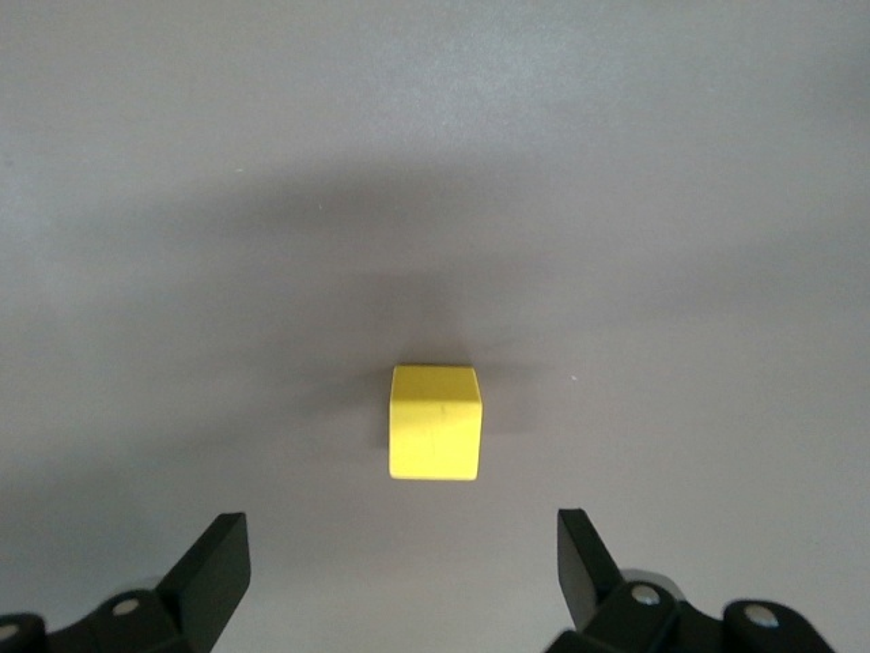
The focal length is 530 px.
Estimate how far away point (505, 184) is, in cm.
29.2
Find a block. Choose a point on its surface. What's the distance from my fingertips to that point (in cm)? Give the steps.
Where the fingertips would meet: pixel (403, 520), depth ≈ 16.4 cm
Block: pixel (437, 422), depth ≈ 29.2 cm
Ahead = object depth − fingertip depth = 29.2 − 16.4 = 12.8 cm
Right of the fingertips ≈ 1.0 cm
Down from the fingertips ≈ -0.8 cm
Total distance = √(ahead² + right² + down²) = √(12.8² + 1.0² + (-0.8)²) = 12.9 cm
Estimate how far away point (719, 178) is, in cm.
29.3
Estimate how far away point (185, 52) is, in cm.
26.5
